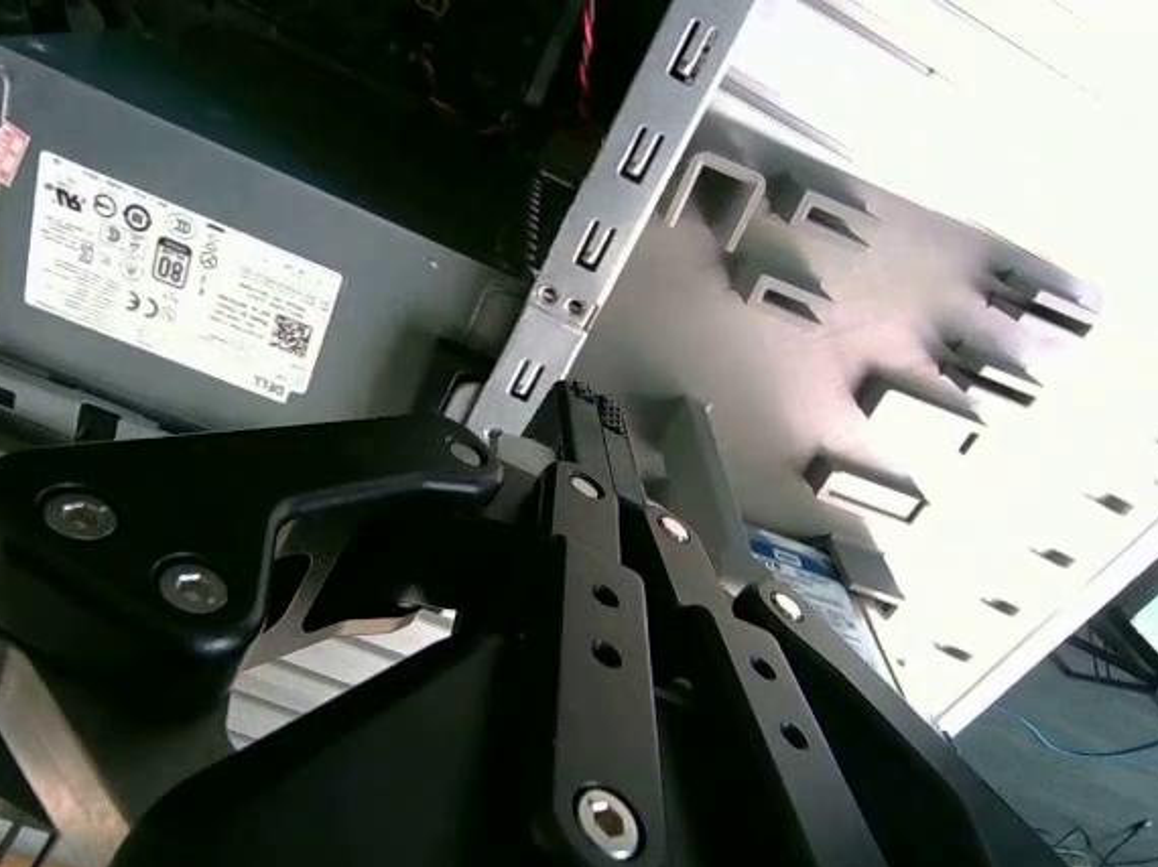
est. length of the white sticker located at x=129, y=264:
7.7cm
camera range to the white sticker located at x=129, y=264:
20.6cm
